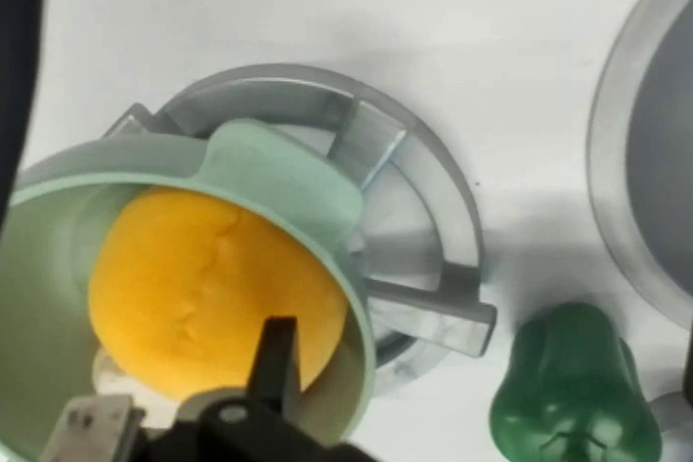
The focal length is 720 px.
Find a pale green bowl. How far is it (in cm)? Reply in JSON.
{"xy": [248, 165], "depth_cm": 15.4}
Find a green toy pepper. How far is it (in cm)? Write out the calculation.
Position in the image: (575, 431)
Opposite edges: (492, 434), (637, 381)
Apparent size = sqrt((637 - 492)^2 + (434 - 381)^2) = 154 px
Physical size ≈ 4.5 cm
Distance = focal length * physical size / apparent size = 720 * 4.5 / 154 = 21.0 cm
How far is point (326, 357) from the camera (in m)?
0.193
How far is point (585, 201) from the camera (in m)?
0.223
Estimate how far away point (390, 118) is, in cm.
20.3
